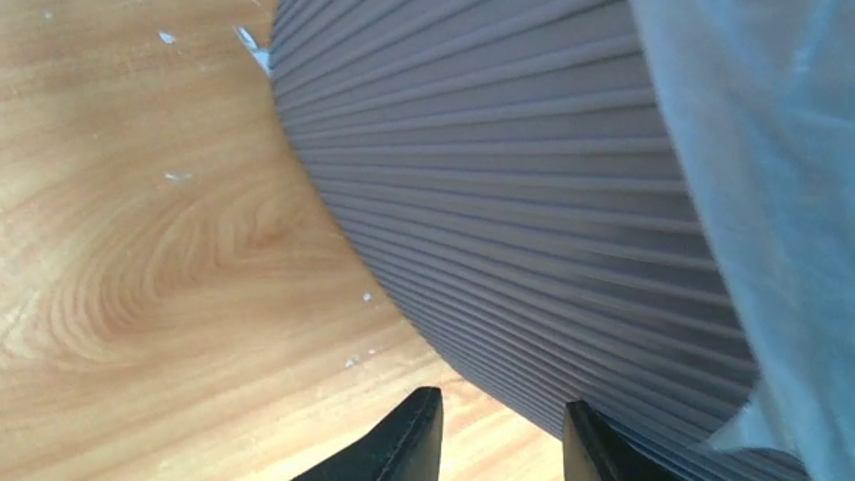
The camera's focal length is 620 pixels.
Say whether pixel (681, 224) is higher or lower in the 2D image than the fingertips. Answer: higher
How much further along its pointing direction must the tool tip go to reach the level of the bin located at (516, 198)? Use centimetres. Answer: approx. 0.9 centimetres
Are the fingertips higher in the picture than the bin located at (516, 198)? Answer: no
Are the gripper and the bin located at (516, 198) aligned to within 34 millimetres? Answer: no
